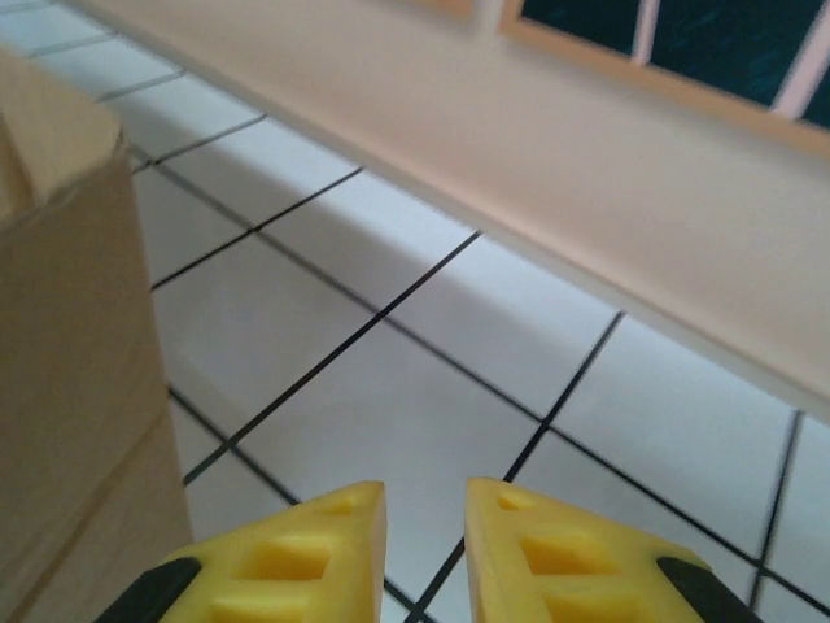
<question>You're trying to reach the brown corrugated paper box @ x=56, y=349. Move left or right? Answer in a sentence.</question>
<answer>It's left for the brown corrugated paper box.</answer>
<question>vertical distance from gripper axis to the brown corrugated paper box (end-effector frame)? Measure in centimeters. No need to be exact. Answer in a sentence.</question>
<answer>Shift 3 cm up to line up.</answer>
